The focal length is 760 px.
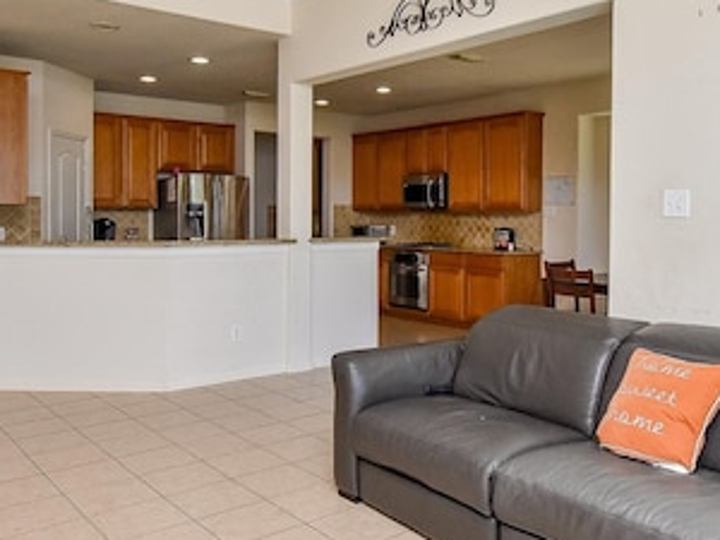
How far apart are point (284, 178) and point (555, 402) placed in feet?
11.8

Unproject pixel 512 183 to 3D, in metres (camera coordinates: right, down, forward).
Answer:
(1.59, -0.89, 7.68)

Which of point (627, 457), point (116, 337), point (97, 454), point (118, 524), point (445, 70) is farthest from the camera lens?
point (445, 70)

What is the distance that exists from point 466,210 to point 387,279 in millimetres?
1494

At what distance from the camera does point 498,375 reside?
3.16 meters

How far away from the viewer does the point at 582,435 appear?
106 inches

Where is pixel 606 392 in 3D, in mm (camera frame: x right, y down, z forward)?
(916, 453, 2735)

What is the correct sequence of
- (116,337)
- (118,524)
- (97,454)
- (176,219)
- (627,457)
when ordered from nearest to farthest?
1. (627,457)
2. (118,524)
3. (97,454)
4. (116,337)
5. (176,219)

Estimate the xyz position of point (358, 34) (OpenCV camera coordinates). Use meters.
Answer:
(0.01, -1.57, 5.07)

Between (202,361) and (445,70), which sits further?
(445,70)

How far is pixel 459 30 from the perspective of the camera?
423cm

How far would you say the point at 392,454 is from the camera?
2.89 meters

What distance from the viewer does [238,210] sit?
7970 millimetres

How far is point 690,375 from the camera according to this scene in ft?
7.91

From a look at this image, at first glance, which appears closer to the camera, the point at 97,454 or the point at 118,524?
the point at 118,524

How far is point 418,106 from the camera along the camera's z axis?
897 centimetres

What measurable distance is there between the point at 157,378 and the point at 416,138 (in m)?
4.56

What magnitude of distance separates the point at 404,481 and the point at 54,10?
13.3 ft

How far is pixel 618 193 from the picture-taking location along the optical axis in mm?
3362

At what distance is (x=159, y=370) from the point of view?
17.5 ft

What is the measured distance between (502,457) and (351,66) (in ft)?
11.2

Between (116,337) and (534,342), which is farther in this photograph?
(116,337)

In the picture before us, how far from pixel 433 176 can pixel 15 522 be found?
6.14m
